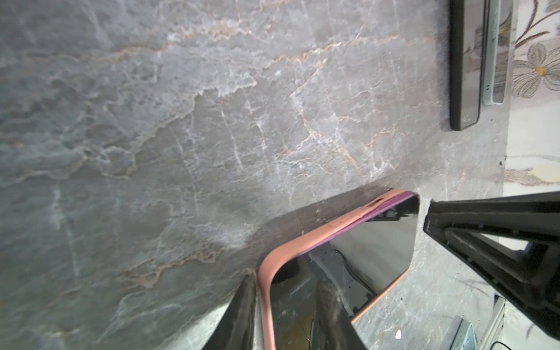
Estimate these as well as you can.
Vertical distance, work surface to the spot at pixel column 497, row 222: 6.4 cm.
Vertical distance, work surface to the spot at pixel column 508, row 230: 6.9 cm.
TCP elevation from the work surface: 1.7 cm.
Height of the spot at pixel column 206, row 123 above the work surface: 0.0 cm.
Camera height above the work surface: 9.2 cm.
